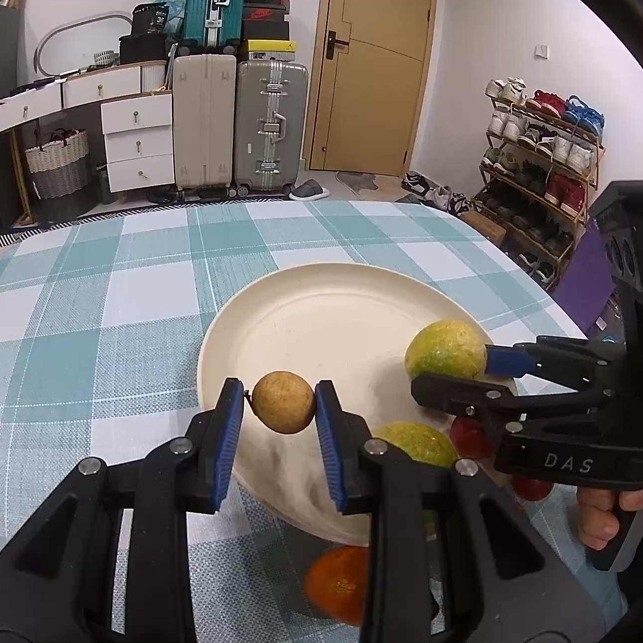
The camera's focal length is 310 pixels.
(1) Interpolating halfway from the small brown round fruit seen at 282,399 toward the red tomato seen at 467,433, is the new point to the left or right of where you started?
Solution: right
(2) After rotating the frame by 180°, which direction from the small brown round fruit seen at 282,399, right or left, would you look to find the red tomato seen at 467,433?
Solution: left
